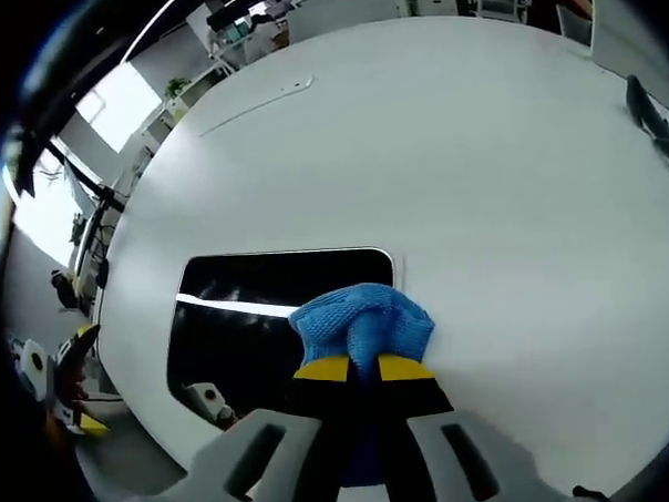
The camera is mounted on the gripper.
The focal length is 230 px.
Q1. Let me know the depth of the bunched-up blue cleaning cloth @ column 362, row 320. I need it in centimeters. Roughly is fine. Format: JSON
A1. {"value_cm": 10}

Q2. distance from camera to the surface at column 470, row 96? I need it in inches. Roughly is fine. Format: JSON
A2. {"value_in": 8}

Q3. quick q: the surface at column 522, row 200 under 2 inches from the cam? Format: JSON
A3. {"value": false}

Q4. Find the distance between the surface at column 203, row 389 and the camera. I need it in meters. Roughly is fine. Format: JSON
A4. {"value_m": 0.16}

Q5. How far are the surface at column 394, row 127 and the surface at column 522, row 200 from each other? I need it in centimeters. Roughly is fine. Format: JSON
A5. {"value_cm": 14}

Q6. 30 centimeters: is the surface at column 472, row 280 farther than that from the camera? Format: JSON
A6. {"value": false}

